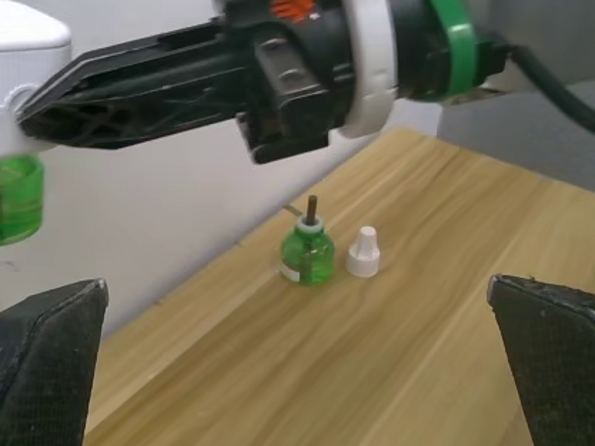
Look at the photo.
Query: What distance separates the wick at (307, 254) from the small white cap at (365, 251)? (Unit: mm) No need to be exact.
Result: 54 millimeters.
Query: So which is further, the point at (82, 384) or the wick at (307, 254)?
Result: The wick at (307, 254).
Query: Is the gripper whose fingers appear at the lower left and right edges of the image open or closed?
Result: It is open.
Query: distance camera the small white cap at (365, 251)
(Unit: mm) No need to be exact.
Result: 489 millimeters.
Query: Need to know the nearer one: the point at (247, 309) or the point at (350, 244).
Result: The point at (247, 309).
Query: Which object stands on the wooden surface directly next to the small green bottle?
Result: A small white cap.
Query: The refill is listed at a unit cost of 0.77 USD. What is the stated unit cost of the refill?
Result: 0.77 USD
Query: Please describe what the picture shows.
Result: The image shows a wooden surface beside a pale wall, with a small green bottle holding a dark rod and a white object near it, while a black mechanical arm with white and green bands extends across the top and dark gripper fingers are visible at the lower edges.
